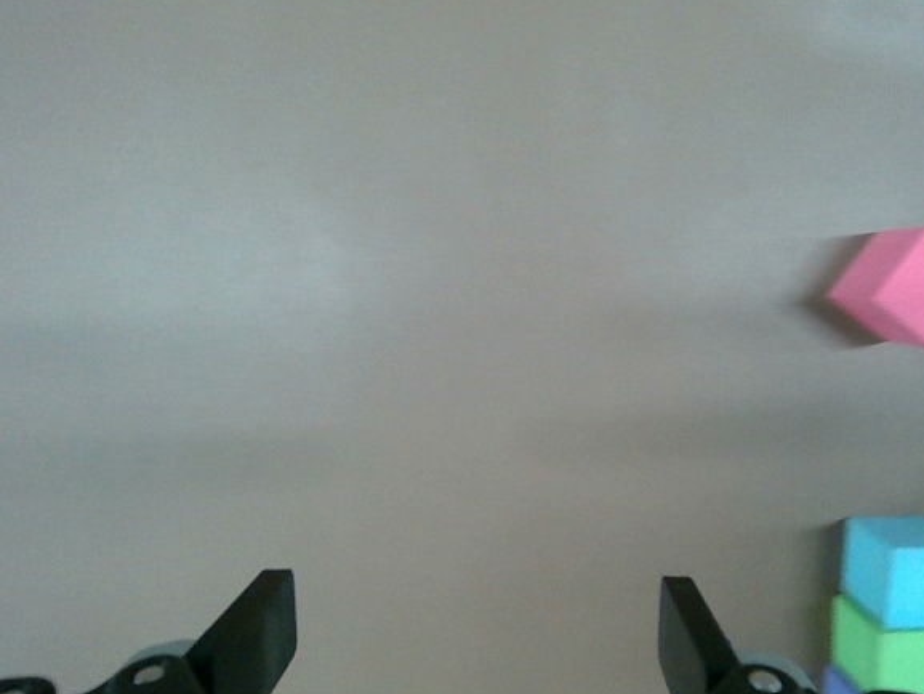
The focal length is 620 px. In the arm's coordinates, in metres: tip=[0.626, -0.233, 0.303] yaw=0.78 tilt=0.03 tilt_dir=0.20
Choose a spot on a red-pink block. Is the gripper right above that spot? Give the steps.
Red-pink block: at (913, 286)
Going straight down, the gripper lands at: (495, 412)
Error right in the image ≈ 0.280 m
Error up in the image ≈ 0.088 m
Image right, in the arm's axes = (cos(yaw), sin(yaw)) = (cos(0.78), sin(0.78)) = (0.711, 0.703)
Image up, in the arm's axes = (-sin(yaw), cos(yaw)) = (-0.703, 0.711)
Move = error right × image right + error up × image up = 0.280 × (0.711, 0.703) + 0.088 × (-0.703, 0.711) = (0.137, 0.259) m
Target = tip + move = (0.626, -0.233) + (0.137, 0.259) = (0.763, 0.026) m
Length of the move = √(0.137² + 0.259²) = 0.293 m
Lined up (within 0.02 m)? 0.293 ≥ 0.02, so no
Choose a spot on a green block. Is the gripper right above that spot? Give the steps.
Green block: at (884, 661)
Going straight down, the gripper lands at: (495, 412)
Error right in the image ≈ 0.273 m
Error up in the image ≈ -0.176 m
Image right, in the arm's axes = (cos(yaw), sin(yaw)) = (cos(0.78), sin(0.78)) = (0.711, 0.703)
Image up, in the arm's axes = (-sin(yaw), cos(yaw)) = (-0.703, 0.711)
Move = error right × image right + error up × image up = 0.273 × (0.711, 0.703) + (-0.176) × (-0.703, 0.711) = (0.318, 0.067) m
Target = tip + move = (0.626, -0.233) + (0.318, 0.067) = (0.944, -0.166) m
Length of the move = √(0.318² + 0.067²) = 0.325 m
Lined up (within 0.02 m)? 0.325 ≥ 0.02, so no
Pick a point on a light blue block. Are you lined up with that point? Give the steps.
Light blue block: at (908, 569)
Going straight down, the gripper lands at: (495, 412)
Error right in the image ≈ 0.288 m
Error up in the image ≈ -0.110 m
Image right, in the arm's axes = (cos(yaw), sin(yaw)) = (cos(0.78), sin(0.78)) = (0.711, 0.703)
Image up, in the arm's axes = (-sin(yaw), cos(yaw)) = (-0.703, 0.711)
Move = error right × image right + error up × image up = 0.288 × (0.711, 0.703) + (-0.110) × (-0.703, 0.711) = (0.282, 0.124) m
Target = tip + move = (0.626, -0.233) + (0.282, 0.124) = (0.908, -0.109) m
Length of the move = √(0.282² + 0.124²) = 0.308 m
Lined up (within 0.02 m)? 0.308 ≥ 0.02, so no
